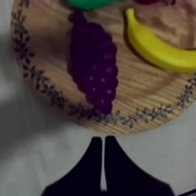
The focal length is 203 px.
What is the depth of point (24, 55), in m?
0.262
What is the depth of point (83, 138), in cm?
30.3
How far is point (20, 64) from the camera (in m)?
0.262
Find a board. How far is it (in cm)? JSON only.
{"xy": [158, 88], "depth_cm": 29.6}
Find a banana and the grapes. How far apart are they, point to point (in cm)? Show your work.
Banana: at (169, 52), depth ≈ 25.4 cm
Grapes: at (92, 65), depth ≈ 22.8 cm
Gap in the image plane ≈ 10.4 cm
Depth gap = 25.4 - 22.8 = 2.6 cm
Total distance = sqrt(gap in the image plane^2 + depth gap^2) = sqrt(10.4^2 + 2.6^2) = 10.7 cm
